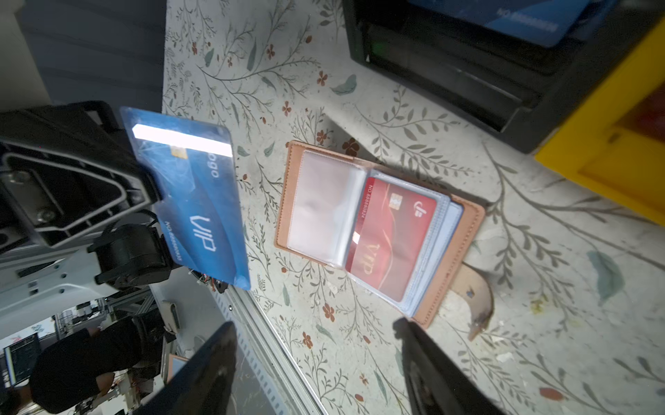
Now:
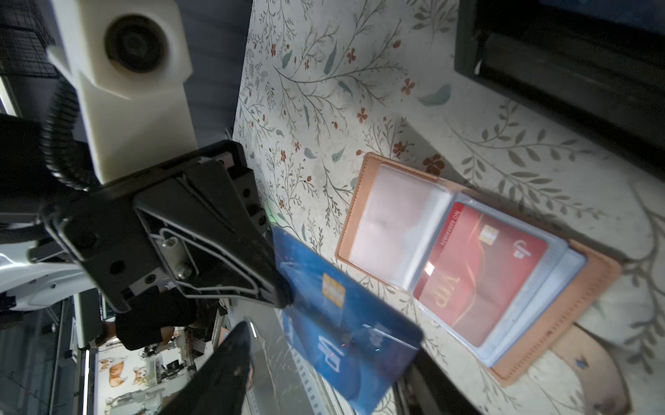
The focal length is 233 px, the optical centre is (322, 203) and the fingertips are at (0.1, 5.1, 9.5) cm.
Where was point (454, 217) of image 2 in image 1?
[368, 191]
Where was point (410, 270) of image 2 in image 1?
[342, 246]
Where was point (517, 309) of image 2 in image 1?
[423, 261]
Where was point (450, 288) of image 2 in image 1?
[373, 255]
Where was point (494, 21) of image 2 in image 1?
[373, 16]
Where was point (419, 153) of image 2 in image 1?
[338, 139]
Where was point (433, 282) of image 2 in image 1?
[360, 252]
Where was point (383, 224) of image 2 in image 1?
[313, 207]
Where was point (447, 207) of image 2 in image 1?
[363, 183]
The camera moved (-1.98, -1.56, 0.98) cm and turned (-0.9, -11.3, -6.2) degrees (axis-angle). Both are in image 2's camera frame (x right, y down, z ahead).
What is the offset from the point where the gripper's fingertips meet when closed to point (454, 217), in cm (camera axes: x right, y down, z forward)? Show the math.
Match in image 1: (368, 191)
Lens distortion: small
Without the rotation = (368, 191) rotated by (0.9, 11.3, 6.2) degrees = (420, 194)
Disparity in x = 420 − 454 = -34 px
Pixels from centre = 420 − 322 = 98 px
Depth = (focal length × move right − pixels from centre × move ahead) / disparity = (233 × (-1.98) − 98 × 0.98) / (-34) = (-461.34 − 96.04) / (-34) = -557.38 / (-34) = 16.4 cm
Right of the camera = (x − centre x) × depth / focal length = (454 − 322) × 16.4 / 233 = 9.3 cm
Down from the camera = (y − centre y) × depth / focal length = (217 − 203) × 16.4 / 233 = 1.0 cm
Offset = (right, down, depth) − fingertips = (9.3, 1.0, 16.4) − (0.1, 5.1, 9.5) = (9.2, -4.1, 6.9) cm
Would closing now pinch that exact spot? no
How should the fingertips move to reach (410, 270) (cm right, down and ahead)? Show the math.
Match in image 1: (342, 246)
Lens distortion: small
Without the rotation = (342, 246) rotated by (0.9, 11.3, 6.2) degrees = (385, 248)
Disparity in x = 385 − 410 = -25 px
Pixels from centre = 385 − 322 = 63 px
Depth = (focal length × move right − pixels from centre × move ahead) / disparity = (233 × (-1.98) − 63 × 0.98) / (-25) = (-461.34 − 61.74) / (-25) = -523.08 / (-25) = 20.9 cm
Right of the camera ≈ 8.0 cm
Down from the camera ≈ 5.6 cm
Offset = (right, down, depth) − fingertips = (8.0, 5.6, 20.9) − (0.1, 5.1, 9.5) = (7.9, 0.5, 11.4) cm
Would closing now pinch that exact spot? no
